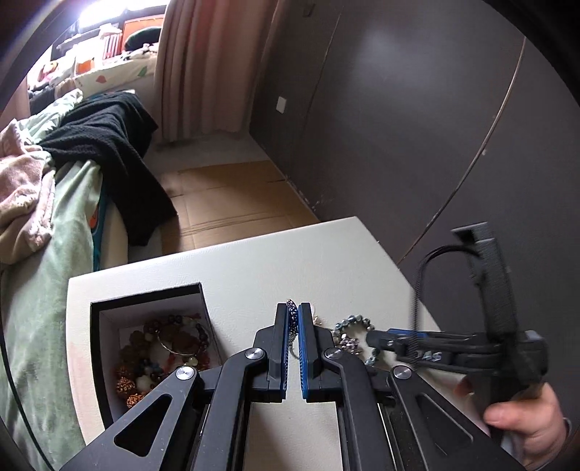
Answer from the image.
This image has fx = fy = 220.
1. Report the depth value at the spot at pixel (280, 173). Use centimetres.
121.3
2. Is it the case that the spot at pixel (429, 195) is closer to the camera than the spot at pixel (114, 313)?
no
3. In terms of distance from the camera, does the spot at pixel (157, 120) exceed the spot at pixel (159, 316)?
yes
4. The spot at pixel (148, 153) closer than the spot at pixel (329, 193)?
no
5. What's the distance between the spot at pixel (329, 193) and the spot at pixel (280, 173), in centimetres?
42.6
